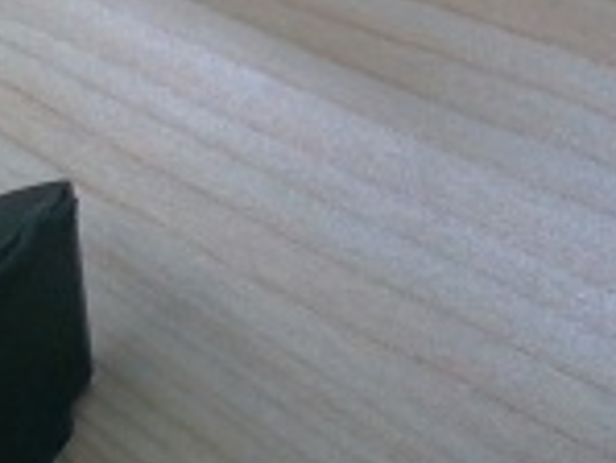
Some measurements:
How far does point (121, 270) lie from the point of view of this shot? Measure in mm. Return JSON.
=> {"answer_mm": 100}
What's the depth to point (150, 332)? Measure in mm. Return JSON.
=> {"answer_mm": 98}
What's the z-distance of point (328, 179) from the camera? Measure in mm. Return JSON.
=> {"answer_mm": 103}
How far into the scene is point (370, 374), counting from the camera? Measure in mm. Return JSON.
=> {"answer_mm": 93}
From point (328, 179), how far is point (150, 332)? Measure in mm. Return JSON.
=> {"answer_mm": 26}
What distance is there between point (130, 332) and point (208, 398)? Measure in mm. Return JSON.
=> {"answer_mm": 11}
